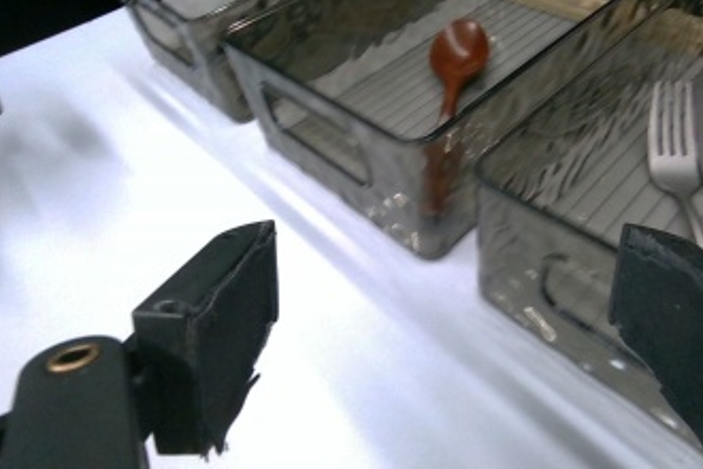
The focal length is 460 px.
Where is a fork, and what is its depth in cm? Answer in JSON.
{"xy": [676, 175], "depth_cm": 23.8}
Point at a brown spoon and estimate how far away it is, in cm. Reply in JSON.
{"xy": [459, 50], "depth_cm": 31.5}
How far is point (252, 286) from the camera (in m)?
0.081
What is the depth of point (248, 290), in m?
0.079
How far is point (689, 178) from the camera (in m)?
0.236
